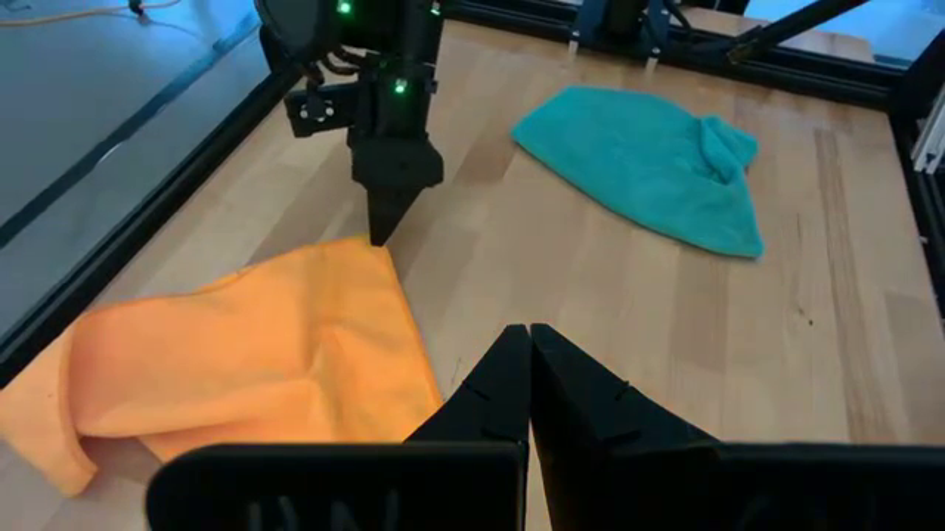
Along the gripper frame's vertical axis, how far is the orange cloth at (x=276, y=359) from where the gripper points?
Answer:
down: 0.133 metres
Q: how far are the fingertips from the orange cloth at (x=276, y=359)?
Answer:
0.306 metres
